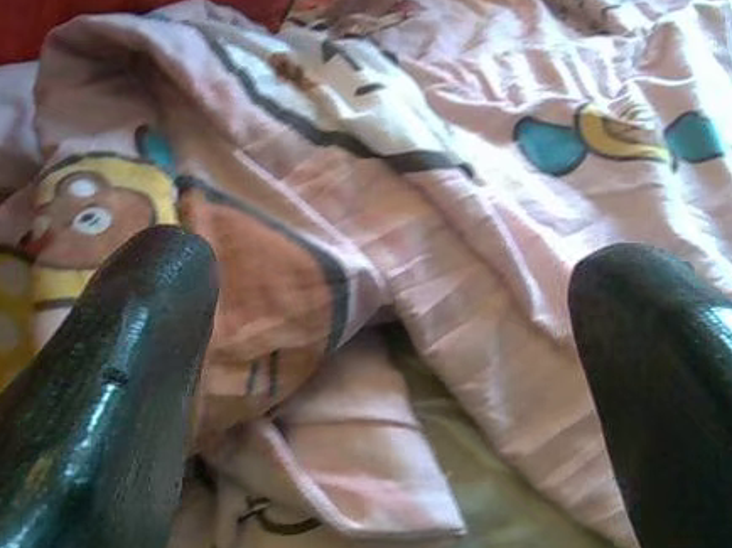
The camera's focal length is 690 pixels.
Q1. Kindly provide the distance between the spot at (430, 159) and the spot at (454, 250). (Unit: centimetres)
A1. 4.4

Q2. What's the distance from my viewpoint to the spot at (488, 268)? (Unit: centimetres)
A2. 31.0

Q3. Can you estimate how far the spot at (474, 247) is from the spot at (63, 108)? (Unit: centimetres)
A3. 19.4

